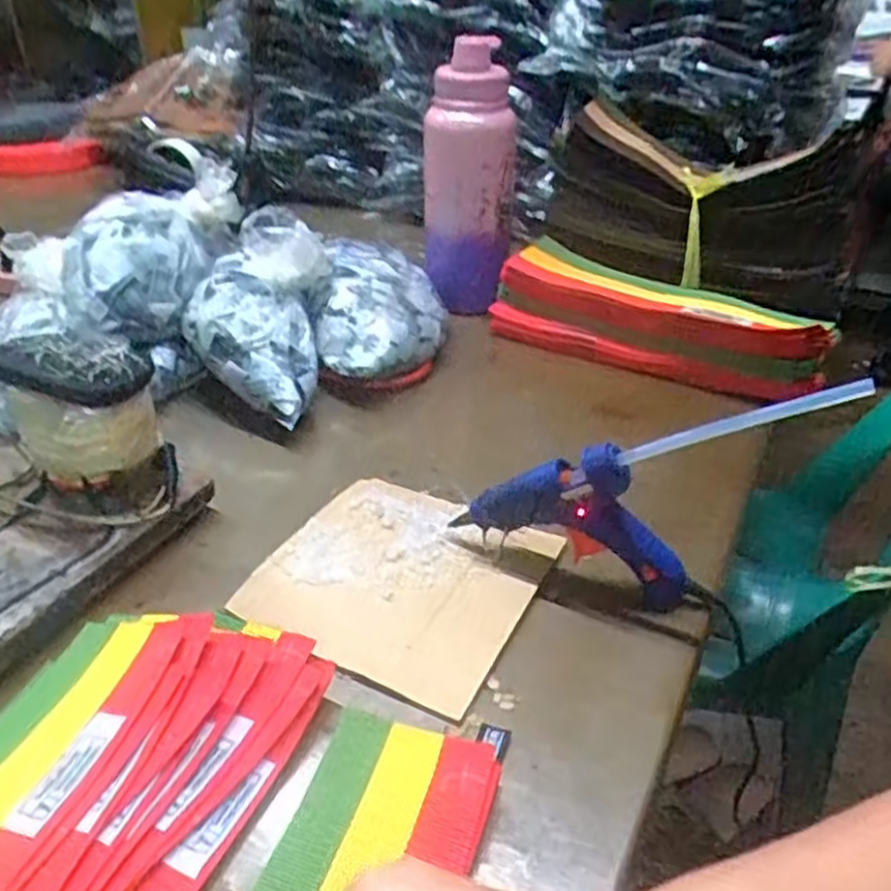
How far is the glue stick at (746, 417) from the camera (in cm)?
39.1
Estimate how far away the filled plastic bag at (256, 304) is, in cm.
63.1
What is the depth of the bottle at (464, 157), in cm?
76.7
